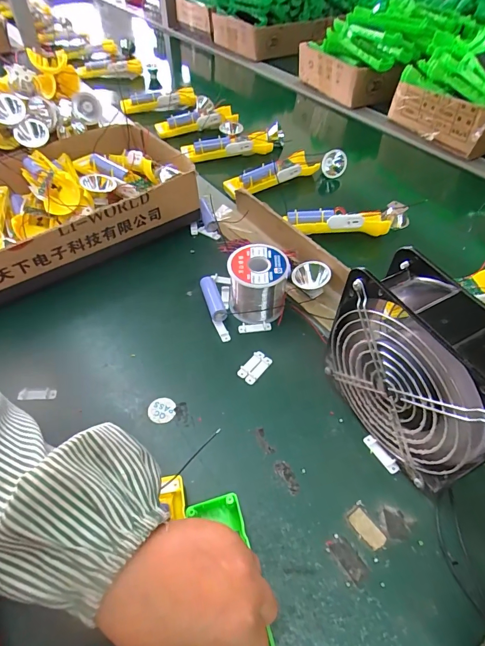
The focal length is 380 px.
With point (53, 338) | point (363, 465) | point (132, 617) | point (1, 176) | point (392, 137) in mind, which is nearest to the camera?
point (132, 617)

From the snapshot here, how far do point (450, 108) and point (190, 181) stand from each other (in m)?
0.503

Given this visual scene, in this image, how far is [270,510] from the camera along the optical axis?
0.318 m

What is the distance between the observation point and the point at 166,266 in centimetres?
50.5

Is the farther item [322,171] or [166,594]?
[322,171]

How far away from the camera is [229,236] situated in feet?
1.825

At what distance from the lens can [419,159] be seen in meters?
0.760

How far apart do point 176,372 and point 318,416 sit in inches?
6.05

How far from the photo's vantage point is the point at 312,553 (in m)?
0.297

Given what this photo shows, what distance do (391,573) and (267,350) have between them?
8.81 inches

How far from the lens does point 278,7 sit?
3.131ft

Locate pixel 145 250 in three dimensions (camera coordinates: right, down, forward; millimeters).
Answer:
(-132, -98, 521)

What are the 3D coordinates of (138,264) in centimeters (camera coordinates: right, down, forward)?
(-13.8, -7.7, 50.9)

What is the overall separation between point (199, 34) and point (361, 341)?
126.0cm

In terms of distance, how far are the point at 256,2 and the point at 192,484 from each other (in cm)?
112.8

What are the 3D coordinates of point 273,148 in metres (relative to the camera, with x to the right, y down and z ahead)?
(0.058, -0.324, 0.710)

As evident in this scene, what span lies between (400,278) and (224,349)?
0.655ft

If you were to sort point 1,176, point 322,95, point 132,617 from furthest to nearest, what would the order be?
point 322,95 > point 1,176 > point 132,617

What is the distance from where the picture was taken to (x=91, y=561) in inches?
7.69

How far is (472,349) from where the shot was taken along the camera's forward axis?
239 millimetres

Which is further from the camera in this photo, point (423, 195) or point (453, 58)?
point (423, 195)

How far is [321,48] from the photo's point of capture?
836mm
